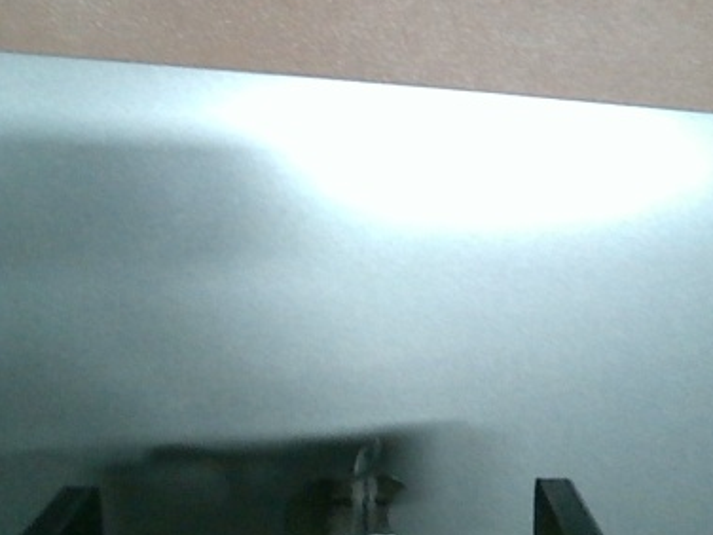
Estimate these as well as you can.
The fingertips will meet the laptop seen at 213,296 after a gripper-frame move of 0.025 m to the left, 0.044 m up and 0.010 m forward.
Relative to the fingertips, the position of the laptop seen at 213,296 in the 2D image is higher.
